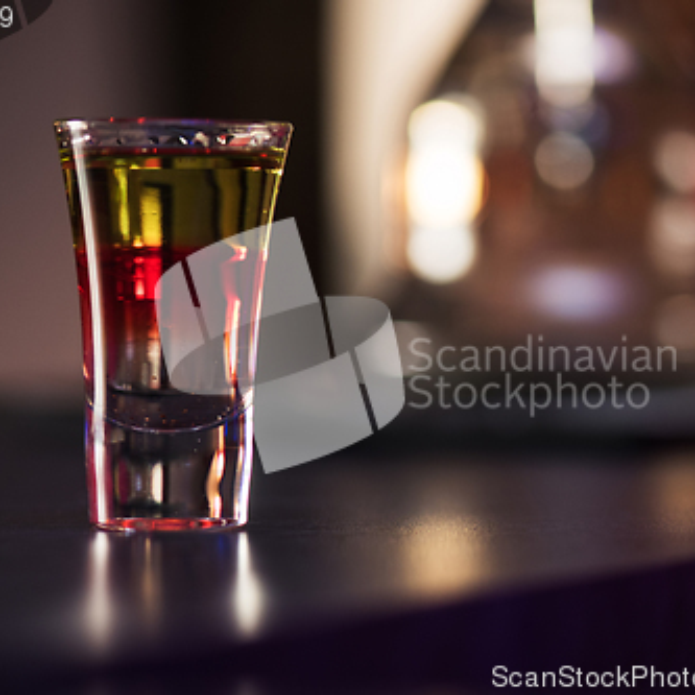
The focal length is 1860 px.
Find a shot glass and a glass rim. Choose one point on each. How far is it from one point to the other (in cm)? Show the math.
Shot glass: at (126, 316), depth ≈ 38.4 cm
Glass rim: at (170, 122), depth ≈ 37.5 cm
Offset across the image ≈ 4.0 cm
Depth offset = 38.4 - 37.5 = 0.9 cm
Distance = sqrt(offset across the image^2 + depth offset^2) = sqrt(4.0^2 + 0.9^2) = 4.1 cm
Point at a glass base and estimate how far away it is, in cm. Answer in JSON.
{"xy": [168, 474], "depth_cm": 38.1}
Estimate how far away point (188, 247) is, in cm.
38.1
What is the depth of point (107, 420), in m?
0.383
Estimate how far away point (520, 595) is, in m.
0.316
